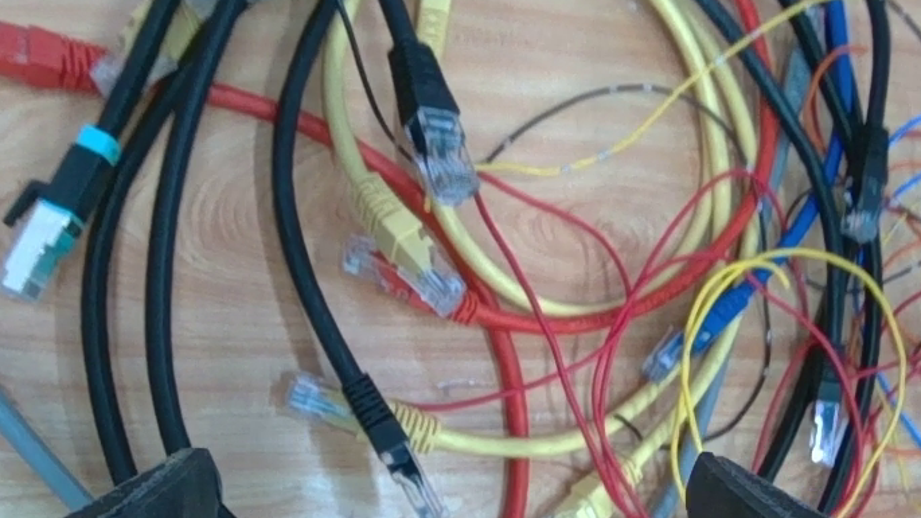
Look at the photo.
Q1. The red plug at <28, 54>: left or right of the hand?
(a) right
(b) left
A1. (b) left

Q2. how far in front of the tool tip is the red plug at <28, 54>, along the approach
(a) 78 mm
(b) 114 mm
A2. (b) 114 mm

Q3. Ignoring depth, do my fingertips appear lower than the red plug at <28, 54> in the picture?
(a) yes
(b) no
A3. (a) yes

